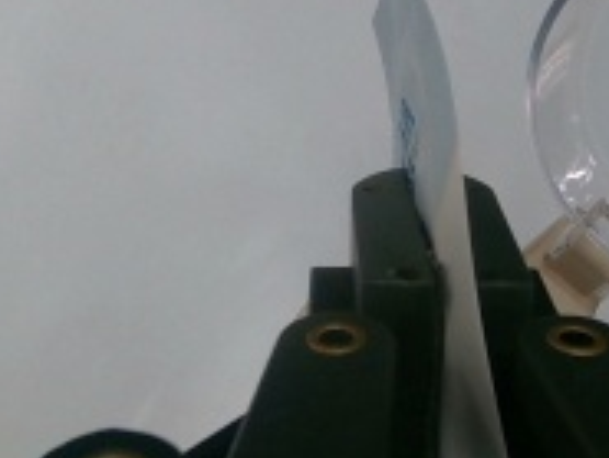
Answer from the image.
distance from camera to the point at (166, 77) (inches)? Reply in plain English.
10.7 inches from the camera.

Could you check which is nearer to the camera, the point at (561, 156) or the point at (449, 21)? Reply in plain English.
Closer: the point at (561, 156)

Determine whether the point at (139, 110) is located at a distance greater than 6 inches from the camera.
yes

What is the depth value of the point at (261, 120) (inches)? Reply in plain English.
10.6 inches, roughly.

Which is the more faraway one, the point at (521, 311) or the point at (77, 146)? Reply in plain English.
The point at (77, 146) is more distant.

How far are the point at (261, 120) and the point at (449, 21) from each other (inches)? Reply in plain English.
Just about 3.7 inches.

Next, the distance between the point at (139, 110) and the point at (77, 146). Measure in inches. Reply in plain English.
~1.0 inches

